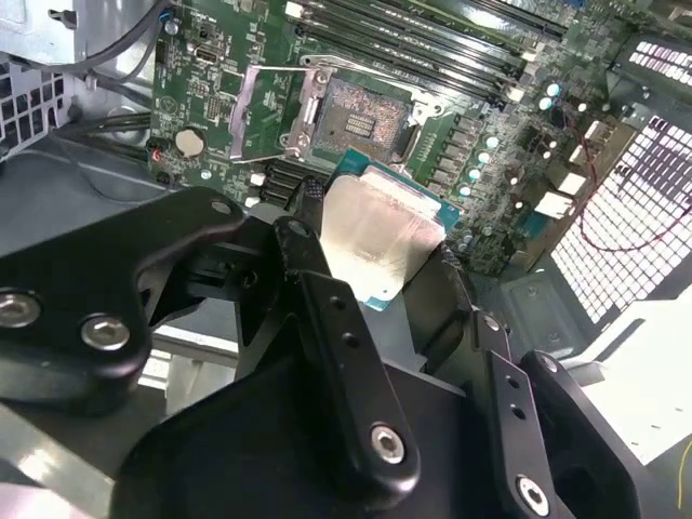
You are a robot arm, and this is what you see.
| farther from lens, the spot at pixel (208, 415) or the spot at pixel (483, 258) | the spot at pixel (483, 258) |
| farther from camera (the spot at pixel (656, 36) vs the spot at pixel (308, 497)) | the spot at pixel (656, 36) |
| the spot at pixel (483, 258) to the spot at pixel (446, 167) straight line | 97 millimeters |
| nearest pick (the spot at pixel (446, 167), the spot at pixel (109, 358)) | the spot at pixel (109, 358) |
